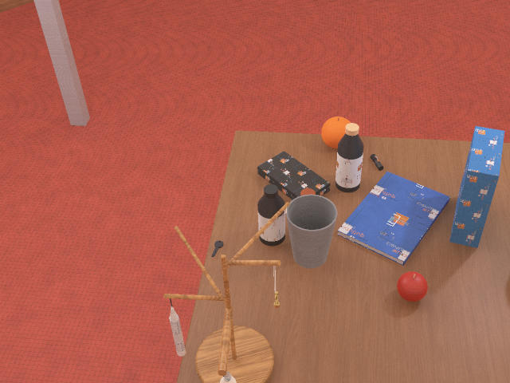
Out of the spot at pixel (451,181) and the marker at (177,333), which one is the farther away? spot at pixel (451,181)
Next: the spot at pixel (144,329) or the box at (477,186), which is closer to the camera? box at (477,186)
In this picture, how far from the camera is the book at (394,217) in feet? 4.7
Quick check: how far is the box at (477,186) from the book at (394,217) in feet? 0.7
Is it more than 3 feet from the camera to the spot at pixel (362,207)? yep
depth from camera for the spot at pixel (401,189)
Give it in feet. 4.9
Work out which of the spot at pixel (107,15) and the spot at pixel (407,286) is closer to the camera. spot at pixel (407,286)
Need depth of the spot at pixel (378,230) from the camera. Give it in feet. 4.6
